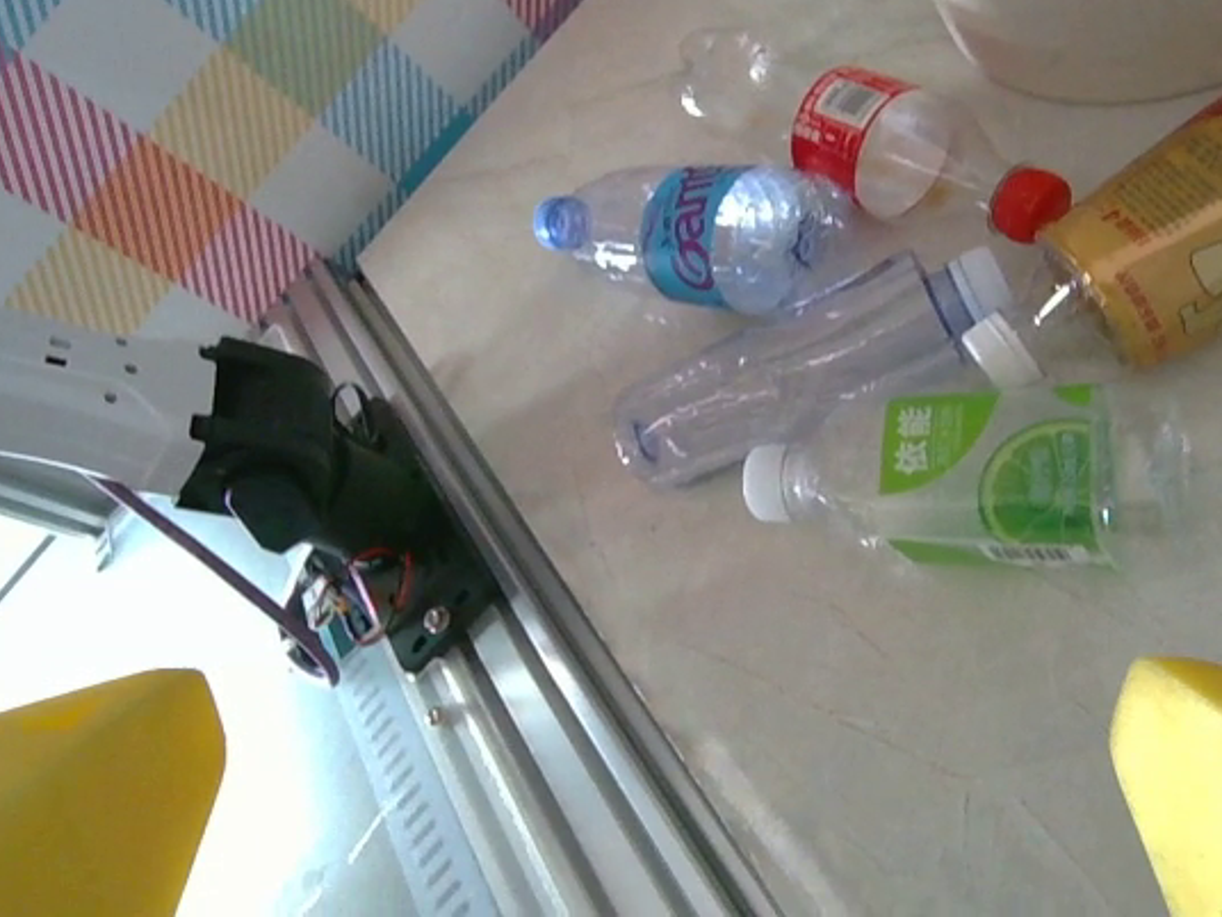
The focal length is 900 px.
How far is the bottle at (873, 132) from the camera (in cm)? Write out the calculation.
Real span ≈ 5.5 cm
Edges: (849, 193), (895, 78)
Span in the image = √((895 − 849)² + (193 − 78)²) = 124 px
Depth = focal length × real span ÷ span in the image = 900 × 5.5 ÷ 124 = 39.9 cm
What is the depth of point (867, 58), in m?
0.51
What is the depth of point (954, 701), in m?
0.33
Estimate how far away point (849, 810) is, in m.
0.34
